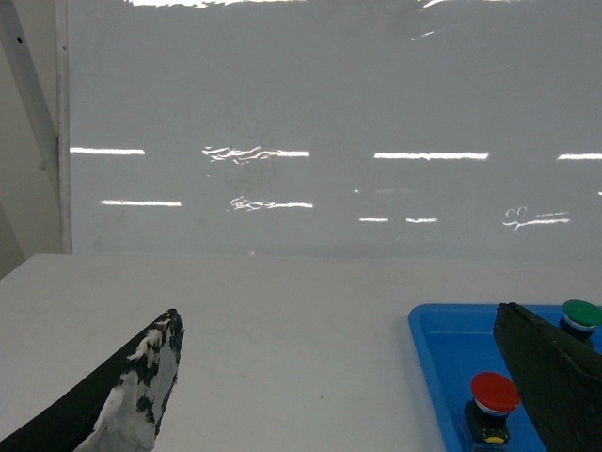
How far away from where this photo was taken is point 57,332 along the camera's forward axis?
1.628 ft

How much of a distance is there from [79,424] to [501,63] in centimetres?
70.9

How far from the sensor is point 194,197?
2.144 ft

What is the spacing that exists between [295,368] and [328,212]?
28.9 centimetres

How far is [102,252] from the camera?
26.45 inches

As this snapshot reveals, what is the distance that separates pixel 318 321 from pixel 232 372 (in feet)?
0.430

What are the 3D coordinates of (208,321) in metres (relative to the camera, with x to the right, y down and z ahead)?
(-0.137, 0.112, 0.515)

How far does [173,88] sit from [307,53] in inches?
8.88

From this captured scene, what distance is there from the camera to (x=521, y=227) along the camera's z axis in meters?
0.645

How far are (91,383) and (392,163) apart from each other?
609 millimetres

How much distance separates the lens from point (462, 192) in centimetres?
63.9

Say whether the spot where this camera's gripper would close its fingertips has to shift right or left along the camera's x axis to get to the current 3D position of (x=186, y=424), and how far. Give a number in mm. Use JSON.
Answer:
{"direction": "left", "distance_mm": 133}

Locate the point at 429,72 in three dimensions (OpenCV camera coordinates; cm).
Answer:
(18.9, -26.5, 60.8)

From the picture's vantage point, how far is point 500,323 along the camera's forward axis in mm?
104

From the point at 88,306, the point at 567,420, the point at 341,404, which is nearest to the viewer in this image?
the point at 567,420

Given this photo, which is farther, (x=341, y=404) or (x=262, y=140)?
(x=262, y=140)

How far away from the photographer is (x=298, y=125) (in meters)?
0.629

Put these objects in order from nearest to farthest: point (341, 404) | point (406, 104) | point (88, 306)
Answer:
1. point (341, 404)
2. point (88, 306)
3. point (406, 104)

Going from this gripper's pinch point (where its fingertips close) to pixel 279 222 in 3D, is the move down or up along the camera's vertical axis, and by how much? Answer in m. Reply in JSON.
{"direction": "up", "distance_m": 0.049}

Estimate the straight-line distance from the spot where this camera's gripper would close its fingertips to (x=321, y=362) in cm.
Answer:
37.2

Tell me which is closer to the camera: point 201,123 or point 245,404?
point 245,404

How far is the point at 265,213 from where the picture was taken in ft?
2.150

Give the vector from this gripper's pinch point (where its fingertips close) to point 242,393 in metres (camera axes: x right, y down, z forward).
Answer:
(-0.083, 0.145, 0.315)

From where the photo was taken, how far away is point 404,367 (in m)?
0.441

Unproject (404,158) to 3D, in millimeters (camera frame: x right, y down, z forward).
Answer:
(155, -132, 633)

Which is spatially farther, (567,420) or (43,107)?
(43,107)

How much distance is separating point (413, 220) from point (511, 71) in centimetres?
28.1
